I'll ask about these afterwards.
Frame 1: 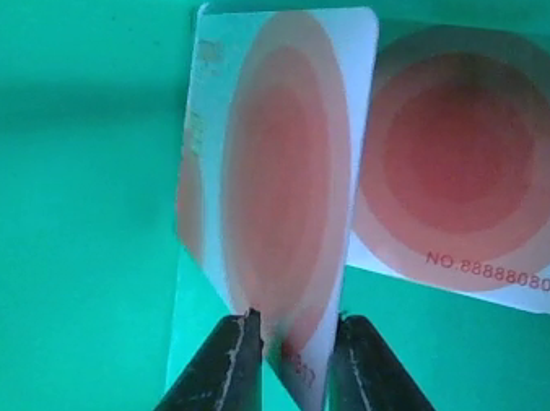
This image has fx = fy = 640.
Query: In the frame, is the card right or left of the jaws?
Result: Right
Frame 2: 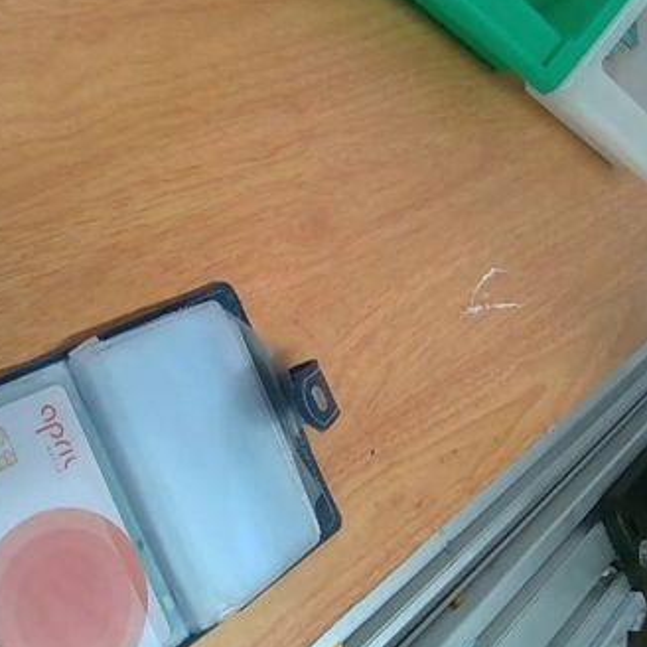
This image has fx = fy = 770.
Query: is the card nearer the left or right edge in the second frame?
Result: Left
